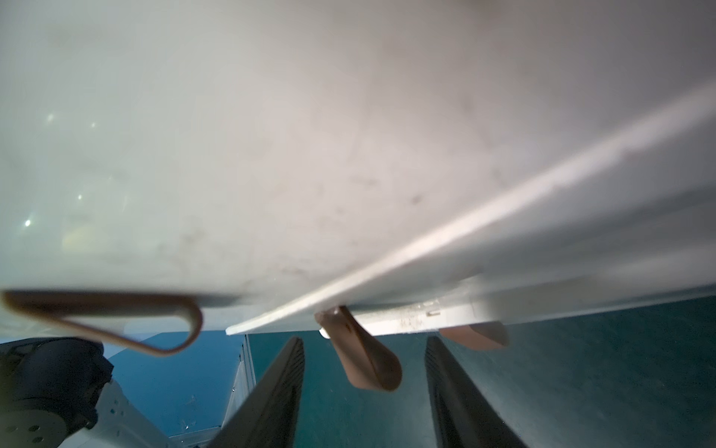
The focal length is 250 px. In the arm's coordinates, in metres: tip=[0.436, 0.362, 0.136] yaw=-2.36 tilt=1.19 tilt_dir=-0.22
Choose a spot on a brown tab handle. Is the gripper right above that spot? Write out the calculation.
Brown tab handle: pixel (364, 361)
Spot straight below the gripper: (374, 358)
Offset right in the picture ~ -0.004 m
Offset up in the picture ~ -0.001 m
Picture right, in the arm's axes = (cos(yaw), sin(yaw)) = (cos(-2.36), sin(-2.36)) = (-0.710, -0.704)
Picture up, in the arm's axes = (-sin(yaw), cos(yaw)) = (0.704, -0.710)
Move = offset right * picture right + offset up * picture up = -0.004 * (-0.710, -0.704) + (-0.001) * (0.704, -0.710) = (0.002, 0.004) m
Goal = tip + move = (0.436, 0.362) + (0.002, 0.004) = (0.438, 0.366) m
Length of the move = sqrt(0.002**2 + 0.004**2) = 0.004 m
Lined up (within 0.02 m)? 0.004 < 0.02, so yes
